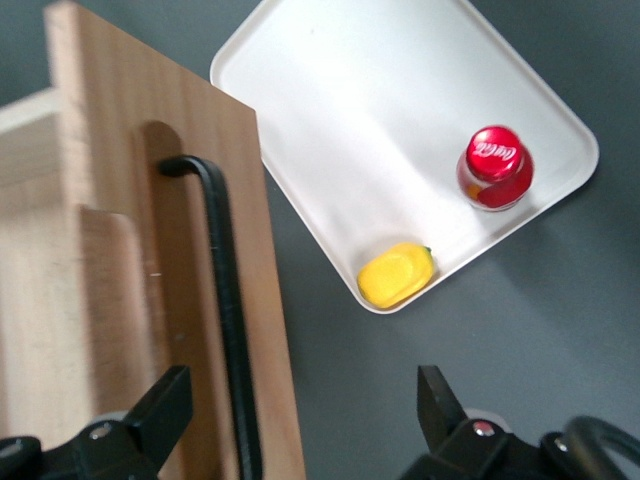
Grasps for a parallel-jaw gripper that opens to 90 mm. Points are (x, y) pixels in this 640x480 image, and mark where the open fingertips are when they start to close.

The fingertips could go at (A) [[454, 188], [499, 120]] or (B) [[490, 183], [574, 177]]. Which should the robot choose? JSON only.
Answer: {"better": "A", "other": "finger_hits_object"}

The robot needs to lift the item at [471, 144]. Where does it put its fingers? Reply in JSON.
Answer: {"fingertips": [[449, 184], [537, 137]]}

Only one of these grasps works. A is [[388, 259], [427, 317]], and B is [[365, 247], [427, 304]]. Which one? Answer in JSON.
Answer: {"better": "B", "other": "finger_hits_object"}

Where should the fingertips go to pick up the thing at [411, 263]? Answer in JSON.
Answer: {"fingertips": [[380, 243], [418, 301]]}

